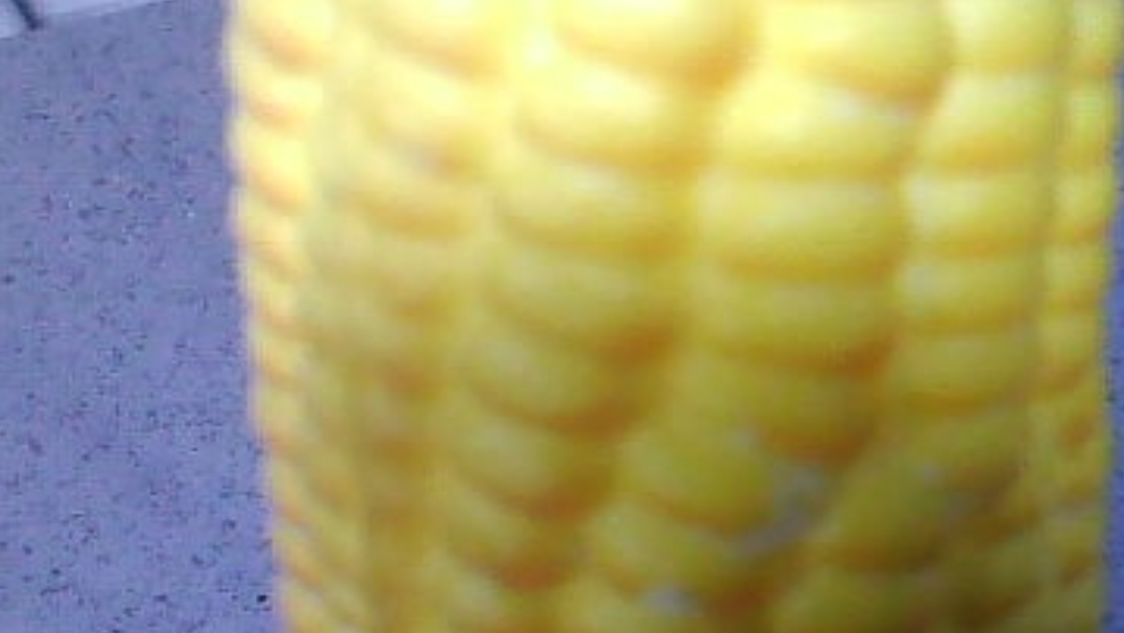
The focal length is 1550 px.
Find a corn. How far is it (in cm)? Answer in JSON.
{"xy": [677, 51], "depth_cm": 6.7}
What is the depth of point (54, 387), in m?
0.492
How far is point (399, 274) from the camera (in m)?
0.073
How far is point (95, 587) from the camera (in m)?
0.460
